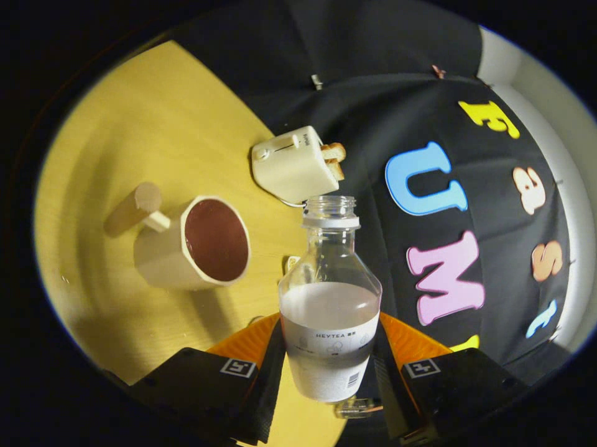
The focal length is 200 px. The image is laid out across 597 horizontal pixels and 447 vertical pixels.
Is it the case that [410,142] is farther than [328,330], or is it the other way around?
[410,142]

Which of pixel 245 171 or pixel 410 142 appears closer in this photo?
pixel 245 171

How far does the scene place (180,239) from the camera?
0.107m

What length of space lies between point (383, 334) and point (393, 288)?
63.8cm

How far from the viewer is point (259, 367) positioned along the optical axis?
0.069 meters

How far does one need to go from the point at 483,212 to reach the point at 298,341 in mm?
852

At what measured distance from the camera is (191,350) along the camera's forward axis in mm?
69

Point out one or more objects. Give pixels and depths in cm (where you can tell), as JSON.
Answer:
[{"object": "cream ceramic cup", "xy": [194, 245]}, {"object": "cream toaster", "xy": [294, 164], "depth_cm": 41.0}, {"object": "clear plastic bottle", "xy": [329, 311]}, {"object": "yellow wooden table", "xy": [135, 124]}]

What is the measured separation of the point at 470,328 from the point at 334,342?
862mm

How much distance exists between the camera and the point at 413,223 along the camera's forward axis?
648mm

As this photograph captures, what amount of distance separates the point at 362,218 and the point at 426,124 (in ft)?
1.977

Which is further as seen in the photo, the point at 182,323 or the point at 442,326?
the point at 442,326

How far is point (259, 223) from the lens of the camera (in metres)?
0.422

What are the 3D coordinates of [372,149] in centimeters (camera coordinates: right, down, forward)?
(29.1, -35.2, 74.7)

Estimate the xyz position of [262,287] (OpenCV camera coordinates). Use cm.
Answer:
(-6.4, 12.0, 32.3)

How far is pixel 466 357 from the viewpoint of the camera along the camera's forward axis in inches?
1.75

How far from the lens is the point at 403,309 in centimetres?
60.5

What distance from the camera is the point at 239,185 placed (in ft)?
1.296
